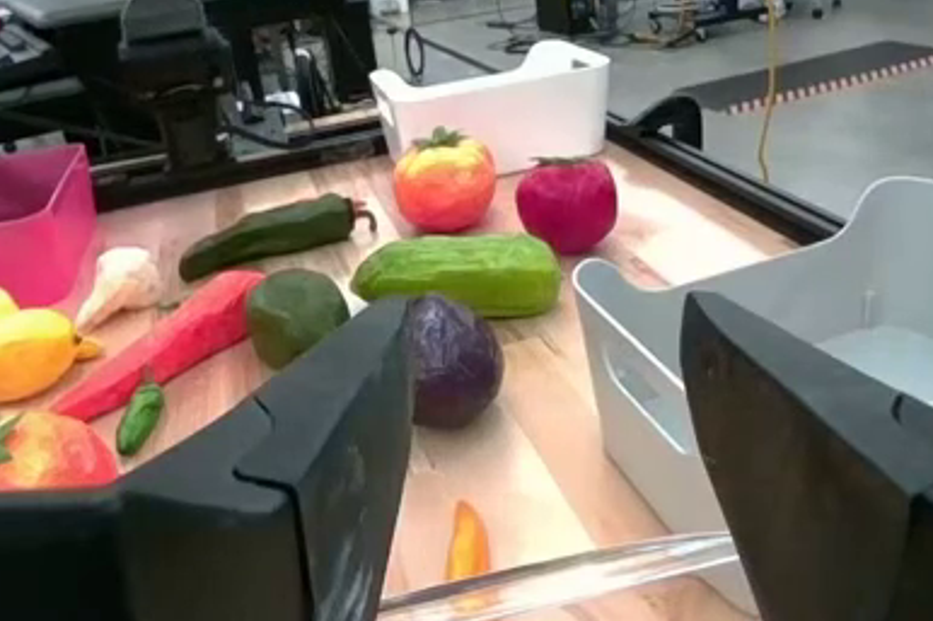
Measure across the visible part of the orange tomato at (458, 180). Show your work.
Physical size ≈ 7.0 cm
Edges: (395, 180), (494, 180)
Size in pixels = 494 - 395 = 99 px
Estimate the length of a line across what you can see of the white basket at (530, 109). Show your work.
Physical size ≈ 19.2 cm
Edges: (385, 132), (606, 93)
Size in pixels = sqrt((606 - 385)^2 + (132 - 93)^2) = 224 px
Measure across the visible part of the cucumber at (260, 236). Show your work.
Physical size ≈ 13.0 cm
Edges: (183, 258), (362, 209)
Size in pixels = sqrt((362 - 183)^2 + (258 - 209)^2) = 186 px
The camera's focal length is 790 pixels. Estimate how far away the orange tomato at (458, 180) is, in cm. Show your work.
Depth = focal length * physical size / size in pixels = 790 * 7.0 / 99 = 55.9 cm
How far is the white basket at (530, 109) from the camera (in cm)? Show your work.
Depth = focal length * physical size / size in pixels = 790 * 19.2 / 224 = 67.7 cm
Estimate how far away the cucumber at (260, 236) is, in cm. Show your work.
Depth = focal length * physical size / size in pixels = 790 * 13.0 / 186 = 55.2 cm
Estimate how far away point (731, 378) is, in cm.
8.9
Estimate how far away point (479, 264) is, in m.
0.44
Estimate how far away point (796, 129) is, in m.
3.28
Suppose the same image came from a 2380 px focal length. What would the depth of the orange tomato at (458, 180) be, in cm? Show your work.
Depth = focal length * physical size / size in pixels = 2380 * 7.0 / 99 = 168.3 cm
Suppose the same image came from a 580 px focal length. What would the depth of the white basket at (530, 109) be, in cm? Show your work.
Depth = focal length * physical size / size in pixels = 580 * 19.2 / 224 = 49.7 cm
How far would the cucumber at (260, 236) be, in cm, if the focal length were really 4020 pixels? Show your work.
Depth = focal length * physical size / size in pixels = 4020 * 13.0 / 186 = 281.0 cm
